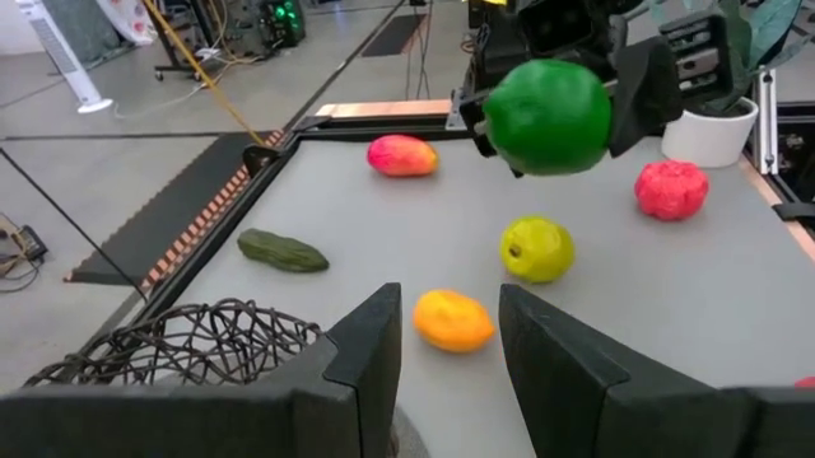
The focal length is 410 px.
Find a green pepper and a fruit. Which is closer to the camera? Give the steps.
Green pepper: pixel (548, 106), depth ≈ 22.3 cm
Fruit: pixel (536, 241), depth ≈ 41.2 cm
Comparison: 22.3 < 41.2
Closer to the camera: green pepper
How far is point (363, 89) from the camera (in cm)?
326.7
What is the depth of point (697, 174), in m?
0.477
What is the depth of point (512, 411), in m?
0.342
